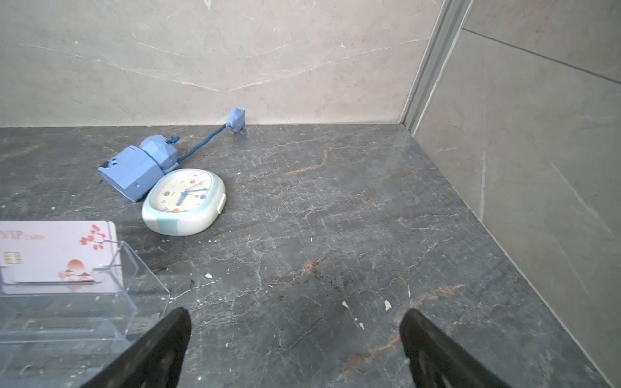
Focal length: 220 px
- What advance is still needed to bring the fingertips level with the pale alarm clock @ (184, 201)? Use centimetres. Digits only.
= 20.3
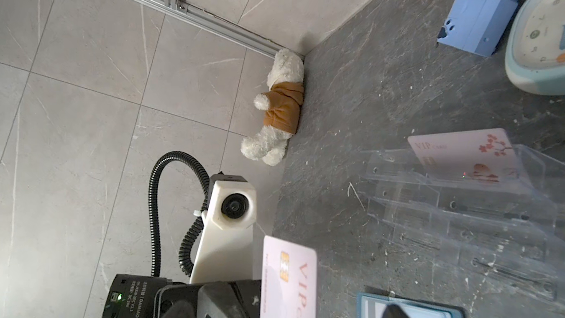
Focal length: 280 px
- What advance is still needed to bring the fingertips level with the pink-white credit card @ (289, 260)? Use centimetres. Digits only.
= 2.9
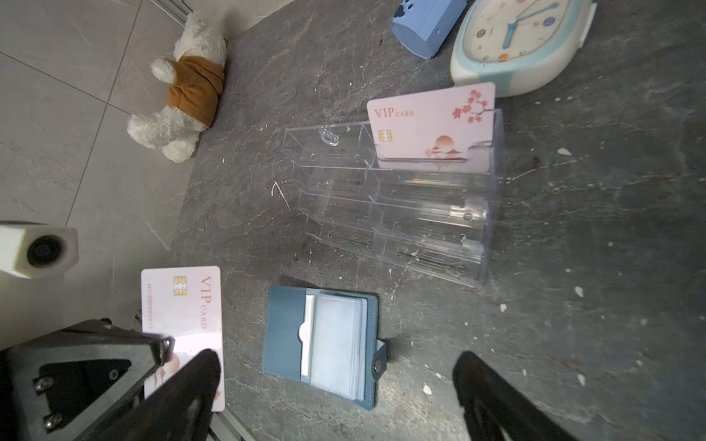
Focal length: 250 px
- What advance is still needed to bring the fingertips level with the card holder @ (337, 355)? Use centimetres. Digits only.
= 12.2
